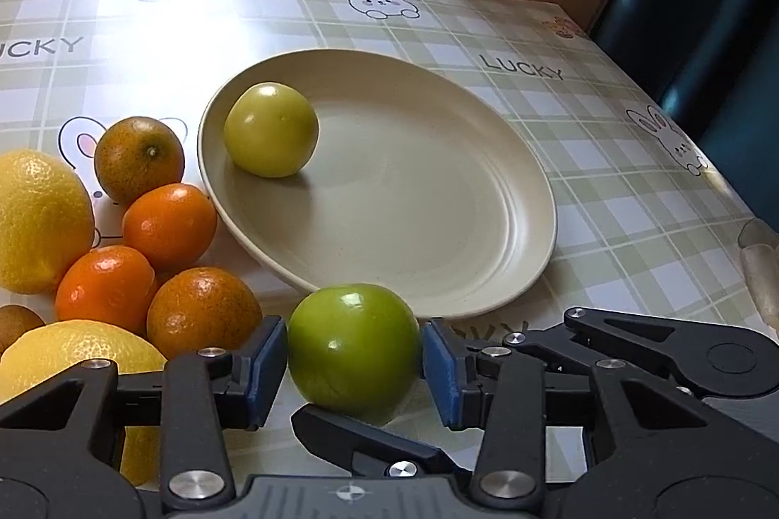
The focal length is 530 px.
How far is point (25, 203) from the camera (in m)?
0.164
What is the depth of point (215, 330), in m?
0.171
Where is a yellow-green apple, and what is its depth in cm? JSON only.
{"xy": [272, 130], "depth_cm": 24.3}
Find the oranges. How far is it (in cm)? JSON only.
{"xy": [165, 251], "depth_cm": 20.1}
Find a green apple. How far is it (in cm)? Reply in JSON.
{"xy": [352, 349], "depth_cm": 14.0}
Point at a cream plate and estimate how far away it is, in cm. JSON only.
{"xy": [433, 236], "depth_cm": 26.9}
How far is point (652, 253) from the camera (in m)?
0.312
